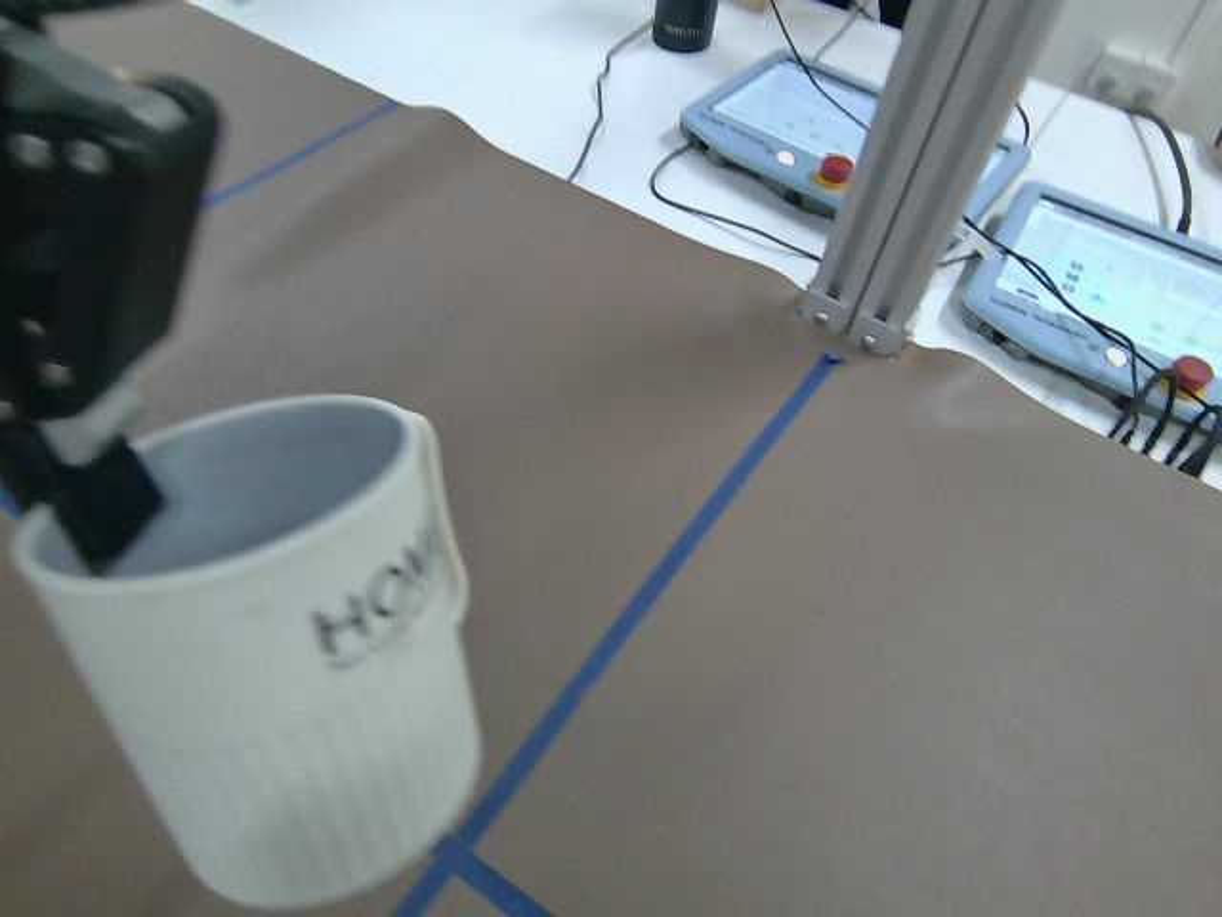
**Question:** Tell me the distance between the camera and the cup at (264, 650).
1. 1.53 meters
2. 0.18 meters
3. 0.37 meters
4. 0.75 meters
**Answer:** 2.

**Question:** The cup at (264, 650), length end to end?
1. 0.06 meters
2. 0.12 meters
**Answer:** 2.

